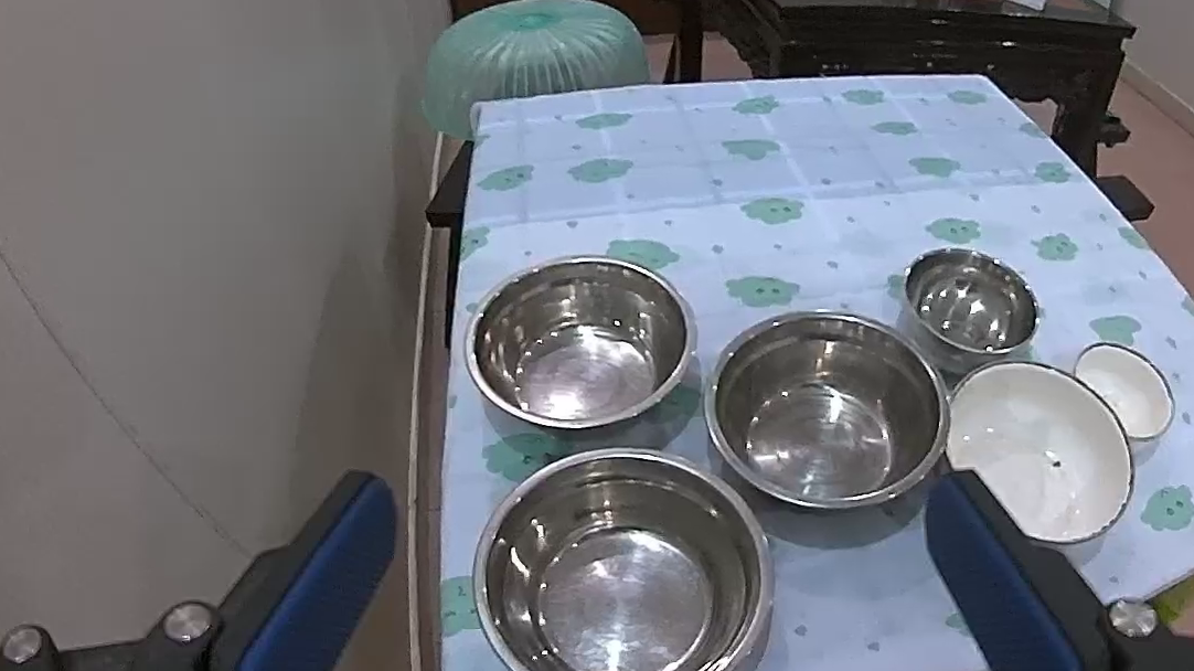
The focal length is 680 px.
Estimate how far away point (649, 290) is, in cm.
55.5
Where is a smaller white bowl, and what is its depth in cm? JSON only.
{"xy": [1120, 373], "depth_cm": 50.8}
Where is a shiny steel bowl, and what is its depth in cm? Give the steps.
Position in the image: (580, 343)
Opposite edges: (581, 258), (581, 428)
Size in pixels = 428 - 258 = 170 px
Actual size ≈ 14.3 cm
Depth = focal length × actual size / size in pixels = 680 × 14.3 / 170 = 57.2 cm
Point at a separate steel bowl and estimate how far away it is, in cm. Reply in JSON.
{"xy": [624, 583], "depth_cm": 41.4}
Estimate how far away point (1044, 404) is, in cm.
47.6
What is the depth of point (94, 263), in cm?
37.4
